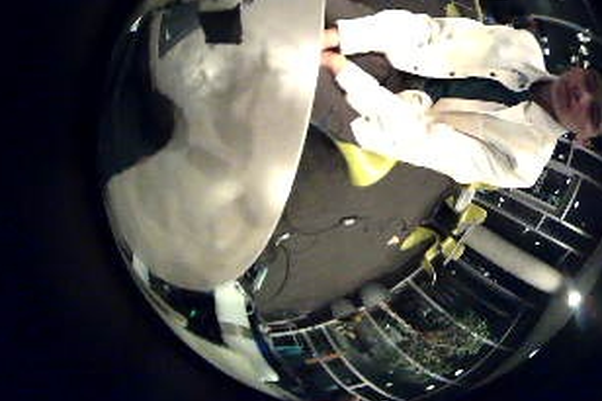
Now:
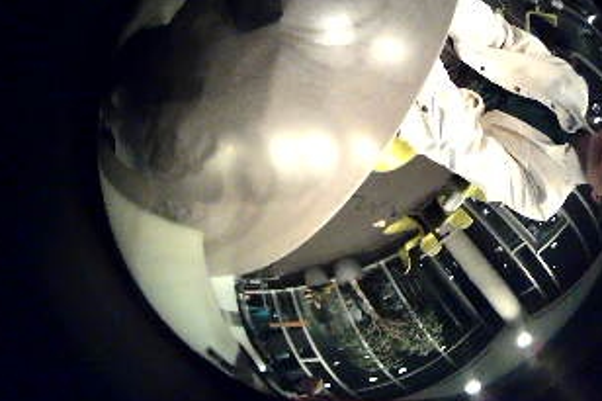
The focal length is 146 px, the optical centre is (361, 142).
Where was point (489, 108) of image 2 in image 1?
[436, 100]
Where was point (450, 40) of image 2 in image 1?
[380, 55]
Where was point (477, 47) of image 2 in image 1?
[407, 52]
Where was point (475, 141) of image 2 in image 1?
[422, 131]
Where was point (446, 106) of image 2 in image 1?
[385, 110]
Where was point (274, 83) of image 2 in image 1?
[232, 127]
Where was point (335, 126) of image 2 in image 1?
[264, 142]
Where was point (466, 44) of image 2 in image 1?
[394, 53]
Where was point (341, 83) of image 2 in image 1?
[260, 121]
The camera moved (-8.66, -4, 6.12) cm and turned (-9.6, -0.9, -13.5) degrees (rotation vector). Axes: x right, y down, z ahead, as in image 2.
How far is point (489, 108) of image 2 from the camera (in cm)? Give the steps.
Same point in image 1: (436, 100)
Lens distortion: too large to triangulate
Depth ≈ 31.8 cm
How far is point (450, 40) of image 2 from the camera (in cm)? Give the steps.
Same point in image 1: (380, 55)
Lens distortion: too large to triangulate
Depth ≈ 28.2 cm
